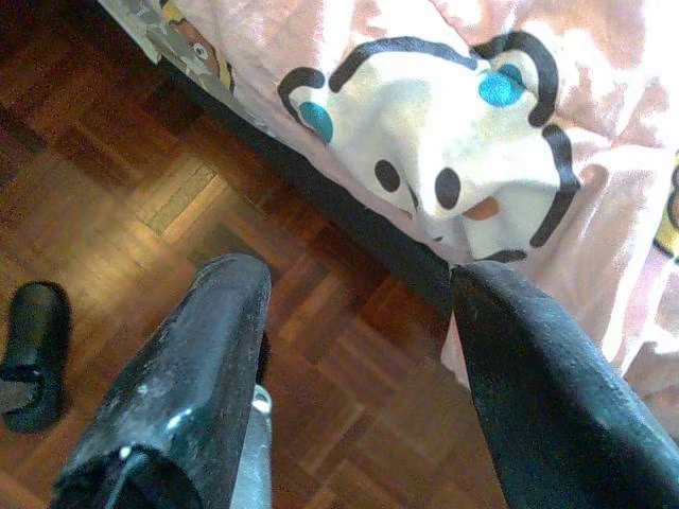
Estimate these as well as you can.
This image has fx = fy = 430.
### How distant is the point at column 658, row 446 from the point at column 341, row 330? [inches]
25

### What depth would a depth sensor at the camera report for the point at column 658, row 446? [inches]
2

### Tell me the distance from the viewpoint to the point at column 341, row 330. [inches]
27

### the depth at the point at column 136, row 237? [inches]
25

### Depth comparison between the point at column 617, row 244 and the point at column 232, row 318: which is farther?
point at column 617, row 244

